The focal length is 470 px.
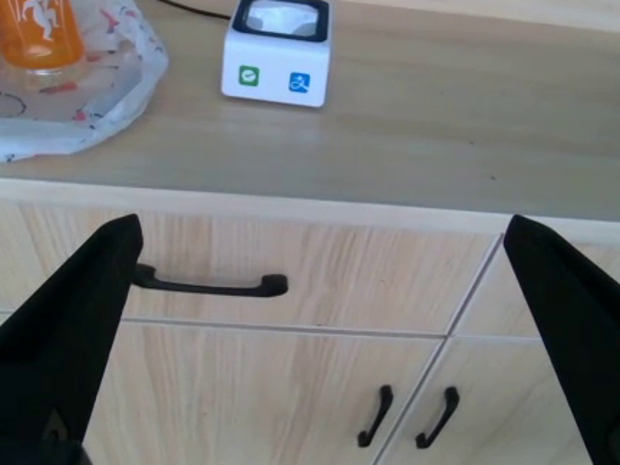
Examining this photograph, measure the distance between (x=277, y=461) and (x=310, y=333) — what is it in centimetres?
27.8

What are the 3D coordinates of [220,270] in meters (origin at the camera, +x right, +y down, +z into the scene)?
(-0.069, 0.031, 0.376)

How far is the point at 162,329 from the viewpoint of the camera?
426 mm

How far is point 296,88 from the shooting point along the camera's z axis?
0.424m

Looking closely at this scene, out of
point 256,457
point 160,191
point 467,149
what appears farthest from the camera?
point 256,457

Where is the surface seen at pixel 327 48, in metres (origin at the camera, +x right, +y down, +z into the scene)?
(0.017, -0.157, 0.411)

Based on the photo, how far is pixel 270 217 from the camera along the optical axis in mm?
341

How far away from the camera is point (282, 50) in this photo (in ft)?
1.342

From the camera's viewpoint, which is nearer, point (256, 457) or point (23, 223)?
point (23, 223)

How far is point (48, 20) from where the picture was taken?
0.384m

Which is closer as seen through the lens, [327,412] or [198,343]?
[198,343]

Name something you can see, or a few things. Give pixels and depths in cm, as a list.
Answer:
- drawers (263,369): 47.1 cm

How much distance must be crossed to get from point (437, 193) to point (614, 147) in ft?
0.760

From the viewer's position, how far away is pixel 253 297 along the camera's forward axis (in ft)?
1.310

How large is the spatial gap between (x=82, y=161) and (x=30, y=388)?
295mm

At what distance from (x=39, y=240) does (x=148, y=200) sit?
10.1 centimetres

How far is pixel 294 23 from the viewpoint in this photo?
43.9cm

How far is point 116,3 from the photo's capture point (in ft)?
1.415
